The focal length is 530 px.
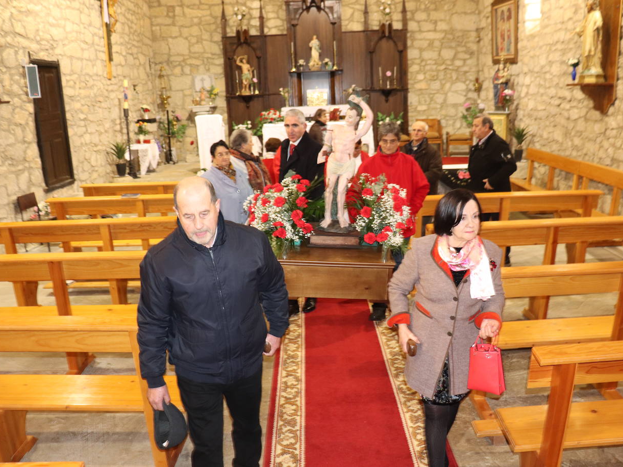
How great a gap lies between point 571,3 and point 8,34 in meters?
7.32

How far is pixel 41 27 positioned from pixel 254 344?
7.21 meters

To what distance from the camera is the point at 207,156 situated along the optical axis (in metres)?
10.4

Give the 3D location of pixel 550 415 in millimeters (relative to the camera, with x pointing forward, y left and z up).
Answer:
(2173, -990, -752)

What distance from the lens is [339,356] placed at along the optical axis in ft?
12.4

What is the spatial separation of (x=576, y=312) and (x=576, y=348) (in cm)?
247

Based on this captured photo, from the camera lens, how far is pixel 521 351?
12.4 ft

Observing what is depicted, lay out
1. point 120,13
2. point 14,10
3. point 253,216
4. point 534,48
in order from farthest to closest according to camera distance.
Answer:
point 120,13
point 534,48
point 14,10
point 253,216

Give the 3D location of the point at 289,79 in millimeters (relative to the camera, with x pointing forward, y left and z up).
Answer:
(12161, 509, 3520)

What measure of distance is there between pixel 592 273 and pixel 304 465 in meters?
1.88

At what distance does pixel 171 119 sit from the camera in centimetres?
1246

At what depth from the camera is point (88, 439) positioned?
2991mm

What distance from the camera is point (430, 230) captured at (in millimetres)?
4430

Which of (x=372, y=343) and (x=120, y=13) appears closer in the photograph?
(x=372, y=343)

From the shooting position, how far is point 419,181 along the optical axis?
4180 millimetres

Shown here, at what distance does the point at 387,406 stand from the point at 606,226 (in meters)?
2.22

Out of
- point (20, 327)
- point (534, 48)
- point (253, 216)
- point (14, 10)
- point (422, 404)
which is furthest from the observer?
point (534, 48)

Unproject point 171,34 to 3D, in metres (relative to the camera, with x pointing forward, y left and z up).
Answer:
(12.45, 3.24, 4.62)

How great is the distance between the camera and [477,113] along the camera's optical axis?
1132cm

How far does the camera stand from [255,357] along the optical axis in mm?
2160

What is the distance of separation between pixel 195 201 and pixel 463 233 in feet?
3.42

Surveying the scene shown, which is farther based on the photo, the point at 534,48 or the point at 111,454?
the point at 534,48
